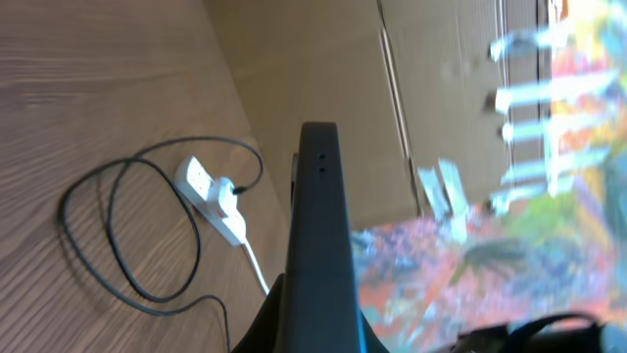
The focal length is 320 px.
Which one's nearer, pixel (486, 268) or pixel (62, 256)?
The closer one is pixel (62, 256).
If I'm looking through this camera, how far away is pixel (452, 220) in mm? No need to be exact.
I'd say 1088 millimetres.
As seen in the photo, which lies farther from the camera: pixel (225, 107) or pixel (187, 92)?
The farther one is pixel (225, 107).
